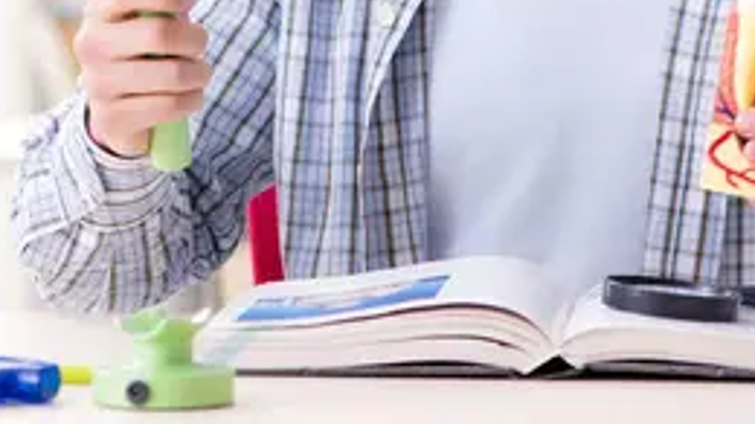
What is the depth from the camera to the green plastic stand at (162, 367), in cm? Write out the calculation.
Opposite edges: (94, 376), (234, 376)
Actual size across the view ≈ 6.8 cm
Size in pixels = 234 − 94 = 140 px
Focal length ≈ 4480 px
Distance = focal length × actual size ÷ size in pixels = 4480 × 6.8 ÷ 140 = 217.6 cm
